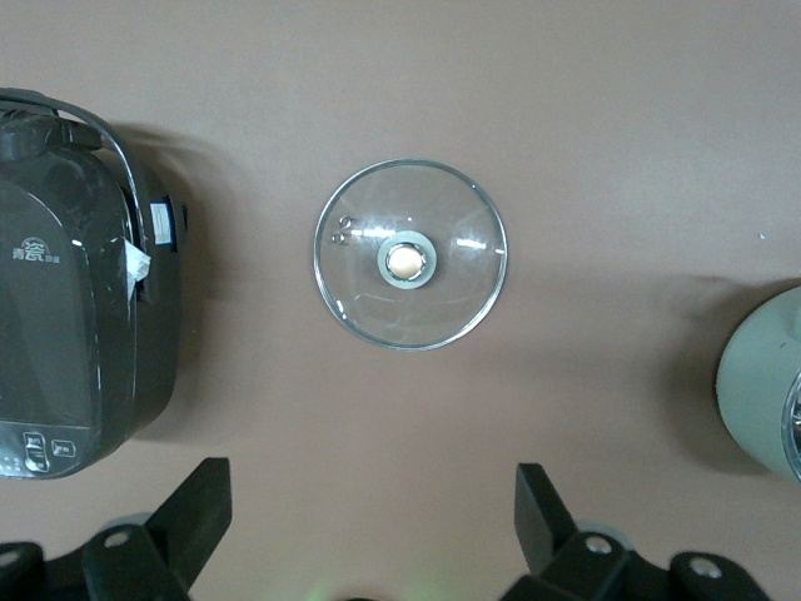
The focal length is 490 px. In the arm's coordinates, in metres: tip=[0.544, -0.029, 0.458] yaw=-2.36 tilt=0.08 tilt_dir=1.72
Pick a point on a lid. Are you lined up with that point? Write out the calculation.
Lid: at (409, 241)
Spot straight below the gripper: (413, 299)
Offset right in the image ≈ -0.002 m
Offset up in the image ≈ 0.074 m
Image right, in the arm's axes = (cos(yaw), sin(yaw)) = (cos(-2.36), sin(-2.36)) = (-0.710, -0.704)
Image up, in the arm's axes = (-sin(yaw), cos(yaw)) = (0.704, -0.710)
Move = offset right × image right + offset up × image up = -0.002 × (-0.710, -0.704) + 0.074 × (0.704, -0.710) = (0.054, -0.051) m
Goal = tip + move = (0.544, -0.029) + (0.054, -0.051) = (0.598, -0.080) m
Length of the move = √(0.054² + (-0.051)²) = 0.074 m
Lined up (within 0.02 m)? 0.074 ≥ 0.02, so no
